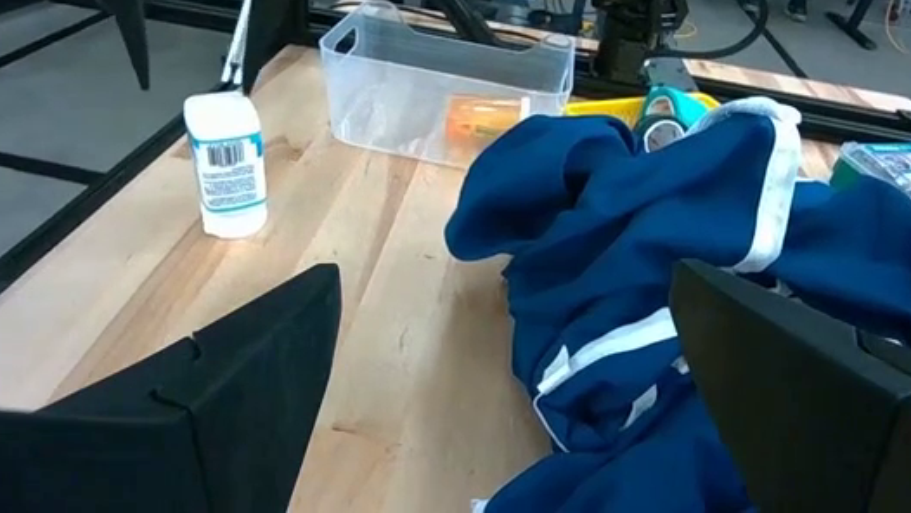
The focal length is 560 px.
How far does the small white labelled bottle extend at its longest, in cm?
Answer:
9.1
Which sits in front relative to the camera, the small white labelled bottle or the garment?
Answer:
garment
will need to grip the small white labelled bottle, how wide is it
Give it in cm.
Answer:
3.7
